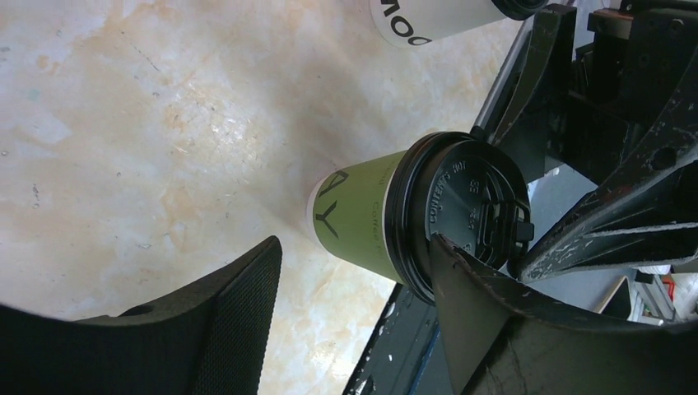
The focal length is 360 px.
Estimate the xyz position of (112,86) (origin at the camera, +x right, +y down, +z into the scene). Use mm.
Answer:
(-126, -58, 183)

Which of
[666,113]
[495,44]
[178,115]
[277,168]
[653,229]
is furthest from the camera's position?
[495,44]

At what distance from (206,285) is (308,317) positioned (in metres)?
0.171

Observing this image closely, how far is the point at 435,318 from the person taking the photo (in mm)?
329

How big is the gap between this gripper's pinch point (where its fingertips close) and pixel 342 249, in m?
0.062

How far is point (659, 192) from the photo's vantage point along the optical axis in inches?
6.17

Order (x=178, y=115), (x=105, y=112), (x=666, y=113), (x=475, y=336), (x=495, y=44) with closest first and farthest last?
(x=475, y=336)
(x=666, y=113)
(x=105, y=112)
(x=178, y=115)
(x=495, y=44)

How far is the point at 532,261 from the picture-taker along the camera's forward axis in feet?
0.570

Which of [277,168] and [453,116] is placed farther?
[453,116]

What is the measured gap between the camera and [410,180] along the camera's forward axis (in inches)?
6.21

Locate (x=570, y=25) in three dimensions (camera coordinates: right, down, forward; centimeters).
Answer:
(11.3, -9.0, 18.4)

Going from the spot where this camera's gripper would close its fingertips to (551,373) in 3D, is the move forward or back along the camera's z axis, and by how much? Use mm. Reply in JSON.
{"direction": "back", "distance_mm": 91}

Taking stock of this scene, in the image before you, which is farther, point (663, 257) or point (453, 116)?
point (453, 116)

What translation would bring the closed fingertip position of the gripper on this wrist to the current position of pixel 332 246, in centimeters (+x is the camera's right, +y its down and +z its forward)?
(-1.4, 1.1, 7.2)

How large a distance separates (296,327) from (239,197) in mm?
99

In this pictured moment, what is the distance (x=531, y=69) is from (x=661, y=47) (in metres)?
0.060

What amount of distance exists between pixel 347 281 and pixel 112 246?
156 millimetres

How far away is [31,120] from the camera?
0.541 feet

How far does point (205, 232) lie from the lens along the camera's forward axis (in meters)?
0.211

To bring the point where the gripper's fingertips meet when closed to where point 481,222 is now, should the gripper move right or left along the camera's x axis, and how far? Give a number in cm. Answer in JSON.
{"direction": "right", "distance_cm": 6.1}

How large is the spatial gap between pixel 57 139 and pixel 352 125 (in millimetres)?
180

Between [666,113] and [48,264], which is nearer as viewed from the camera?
[666,113]

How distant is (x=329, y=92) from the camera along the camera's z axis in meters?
0.264

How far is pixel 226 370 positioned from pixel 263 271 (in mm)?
38

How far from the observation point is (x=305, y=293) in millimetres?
251

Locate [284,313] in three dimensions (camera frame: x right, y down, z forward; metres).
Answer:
(-0.048, 0.079, 0.241)

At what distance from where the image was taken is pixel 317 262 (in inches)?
10.12
